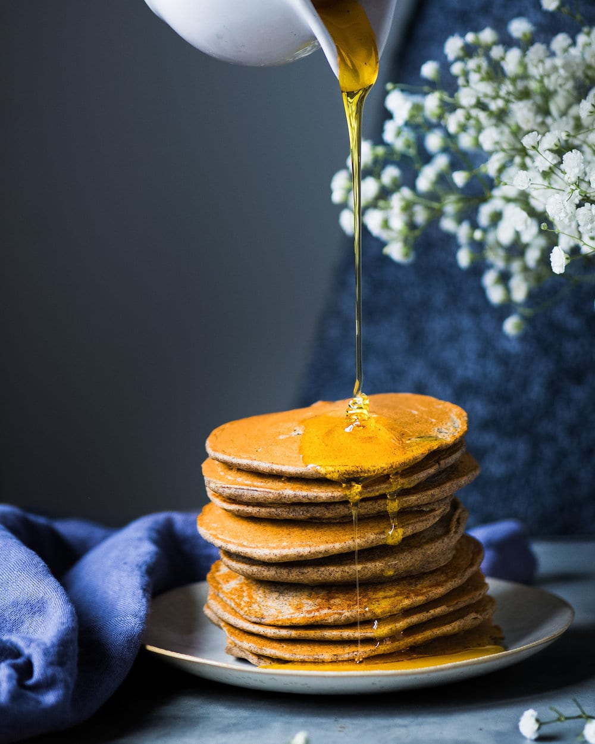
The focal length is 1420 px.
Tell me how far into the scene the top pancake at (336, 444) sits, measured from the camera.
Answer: Its depth is about 64.8 cm.
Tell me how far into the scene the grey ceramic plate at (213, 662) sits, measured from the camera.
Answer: Its depth is about 63.2 cm.
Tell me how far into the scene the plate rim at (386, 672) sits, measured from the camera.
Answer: Its depth is about 60.7 cm.
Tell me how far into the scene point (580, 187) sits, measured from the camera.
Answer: Its depth is about 65.6 cm.
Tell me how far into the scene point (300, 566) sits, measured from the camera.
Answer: Its depth is about 64.2 cm.
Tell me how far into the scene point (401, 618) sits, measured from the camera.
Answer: Its depth is about 64.2 cm.
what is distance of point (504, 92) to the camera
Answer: Looks like 77.5 cm.
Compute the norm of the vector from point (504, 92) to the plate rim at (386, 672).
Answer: My estimate is 33.6 cm.
